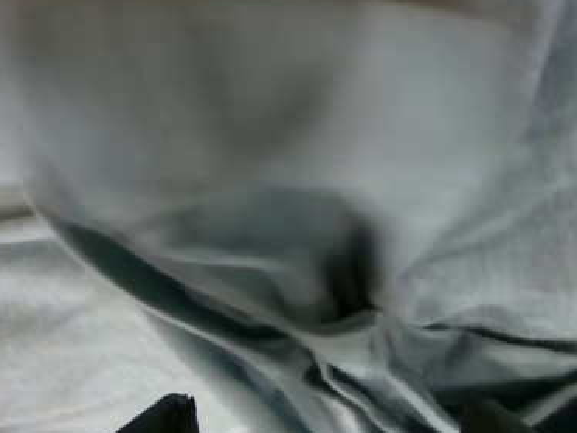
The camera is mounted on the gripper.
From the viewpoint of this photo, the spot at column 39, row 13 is 12 centimetres away.
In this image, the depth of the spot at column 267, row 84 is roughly 12 centimetres.
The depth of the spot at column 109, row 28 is 12 centimetres.
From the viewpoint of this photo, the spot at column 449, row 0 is 10 centimetres away.
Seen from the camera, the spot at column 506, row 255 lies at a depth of 12 centimetres.
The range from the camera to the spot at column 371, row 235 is 13 centimetres.
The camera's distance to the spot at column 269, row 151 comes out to 13 centimetres.
